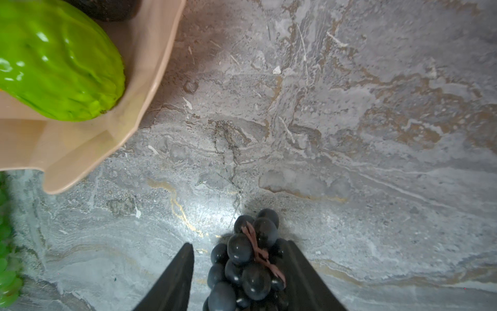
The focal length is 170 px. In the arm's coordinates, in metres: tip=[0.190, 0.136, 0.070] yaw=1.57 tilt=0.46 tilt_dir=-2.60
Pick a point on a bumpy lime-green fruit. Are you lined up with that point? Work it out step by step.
Bumpy lime-green fruit: pixel (63, 68)
Where the gripper would land: (245, 227)
Error right in the picture: about -0.106 m
Error up in the picture: about 0.098 m
Picture right, in the arm's axes = (cos(yaw), sin(yaw)) = (cos(1.57), sin(1.57)) = (0.001, 1.000)
Picture up, in the arm's axes = (-sin(yaw), cos(yaw)) = (-1.000, 0.001)
Move = error right * picture right + error up * picture up = -0.106 * (0.001, 1.000) + 0.098 * (-1.000, 0.001) = (-0.098, -0.106) m
Goal = tip + move = (0.190, 0.136) + (-0.098, -0.106) = (0.092, 0.030) m
Distance to move = sqrt((-0.098)^2 + (-0.106)^2) = 0.144 m
Lined up (within 0.02 m)? 0.144 >= 0.02, so no
